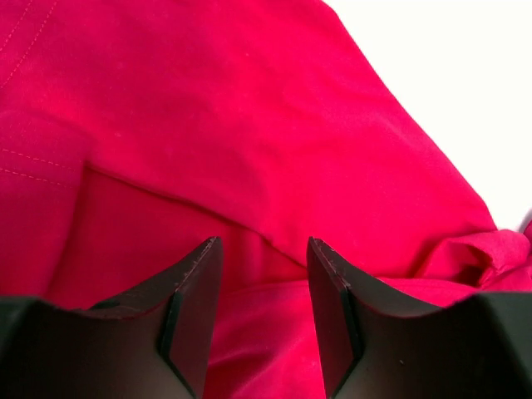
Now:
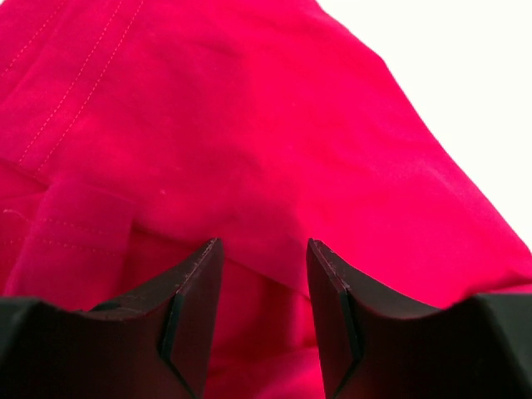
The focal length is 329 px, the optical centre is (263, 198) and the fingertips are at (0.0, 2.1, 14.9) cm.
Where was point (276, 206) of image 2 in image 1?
[232, 151]
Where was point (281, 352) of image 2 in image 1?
[239, 287]
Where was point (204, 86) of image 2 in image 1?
[156, 33]
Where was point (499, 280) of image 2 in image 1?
[454, 230]
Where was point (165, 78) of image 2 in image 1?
[116, 23]
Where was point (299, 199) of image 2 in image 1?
[255, 146]
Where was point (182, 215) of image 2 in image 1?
[137, 158]
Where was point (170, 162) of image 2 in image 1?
[125, 106]
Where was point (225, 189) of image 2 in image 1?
[180, 134]
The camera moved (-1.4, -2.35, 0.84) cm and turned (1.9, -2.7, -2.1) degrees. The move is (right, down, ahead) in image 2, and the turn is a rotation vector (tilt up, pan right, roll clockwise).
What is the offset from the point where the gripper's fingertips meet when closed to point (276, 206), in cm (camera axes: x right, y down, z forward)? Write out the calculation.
In image 1: (232, 151)
Lens distortion: small
With the camera's turn undone = (232, 151) rotated by (-1.9, 2.7, 2.1) degrees = (249, 161)
Shift in y = 161 − 206 = -45 px
Pixels from centre = 161 − 198 = -37 px
Depth = (focal length × move down − pixels from centre × move ahead) ÷ shift = (329 × (-2.35) − (-37) × 0.84) ÷ (-45) = (-773.15 − (-31.08)) ÷ (-45) = -742.07 ÷ (-45) = 16.5 cm
Right of the camera = (x − centre x) × depth ÷ focal length = (276 − 263) × 16.5 ÷ 329 = 0.7 cm
Down from the camera = (y − centre y) × depth ÷ focal length = (206 − 198) × 16.5 ÷ 329 = 0.4 cm
From the fingertips = (right, down, depth) − fingertips = (0.7, 0.4, 16.5) − (0.0, 2.1, 14.9) = (0.7, -1.7, 1.6) cm
If I closed now, would that point be between the fingertips? no
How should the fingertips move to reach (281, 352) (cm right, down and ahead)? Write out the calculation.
In image 1: (239, 287)
Lens distortion: small
With the camera's turn undone = (239, 287) rotated by (-1.9, 2.7, 2.1) degrees = (251, 298)
Shift in y = 298 − 352 = -54 px
Pixels from centre = 298 − 198 = 100 px
Depth = (focal length × move down − pixels from centre × move ahead) ÷ shift = (329 × (-2.35) − 100 × 0.84) ÷ (-54) = (-773.15 − 84) ÷ (-54) = -857.15 ÷ (-54) = 15.9 cm
Right of the camera = (x − centre x) × depth ÷ focal length = (281 − 263) × 15.9 ÷ 329 = 0.9 cm
Down from the camera = (y − centre y) × depth ÷ focal length = (352 − 198) × 15.9 ÷ 329 = 7.4 cm
From the fingertips = (right, down, depth) − fingertips = (0.9, 7.4, 15.9) − (0.0, 2.1, 14.9) = (0.9, 5.3, 1.0) cm
If I closed now, would that point be between the fingertips? no
